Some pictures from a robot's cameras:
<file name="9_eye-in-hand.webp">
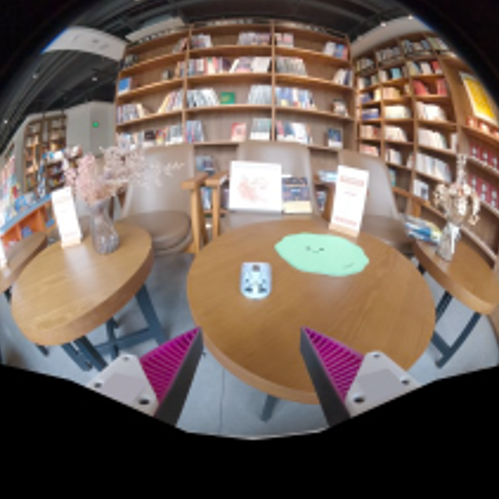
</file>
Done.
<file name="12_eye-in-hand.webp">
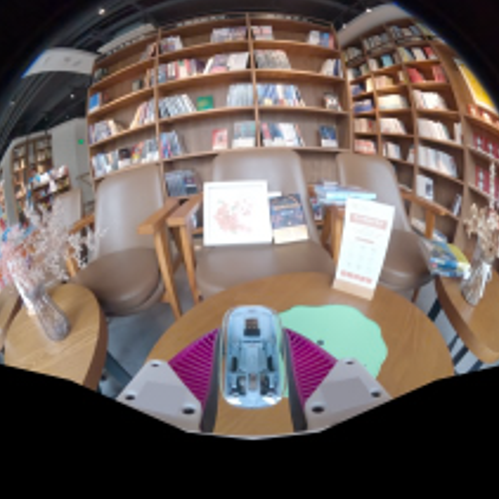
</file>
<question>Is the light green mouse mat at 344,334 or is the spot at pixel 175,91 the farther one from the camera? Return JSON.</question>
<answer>{"estimate": "spot at pixel 175,91"}</answer>
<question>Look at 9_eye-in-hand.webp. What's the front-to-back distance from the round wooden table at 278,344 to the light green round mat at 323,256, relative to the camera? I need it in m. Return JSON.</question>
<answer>{"estimate_m": 0.218}</answer>
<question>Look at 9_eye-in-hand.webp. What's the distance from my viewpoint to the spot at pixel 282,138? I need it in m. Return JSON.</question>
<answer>{"estimate_m": 1.830}</answer>
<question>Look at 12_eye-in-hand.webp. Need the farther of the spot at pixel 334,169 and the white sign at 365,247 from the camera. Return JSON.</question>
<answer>{"estimate": "spot at pixel 334,169"}</answer>
